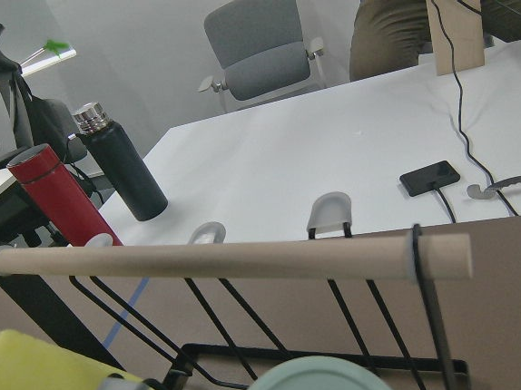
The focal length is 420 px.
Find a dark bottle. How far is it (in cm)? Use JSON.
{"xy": [106, 140], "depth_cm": 72.6}
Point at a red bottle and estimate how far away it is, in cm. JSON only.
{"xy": [37, 168], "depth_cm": 59.7}
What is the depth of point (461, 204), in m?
0.563
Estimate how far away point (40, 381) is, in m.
0.184
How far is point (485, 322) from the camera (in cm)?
30.2
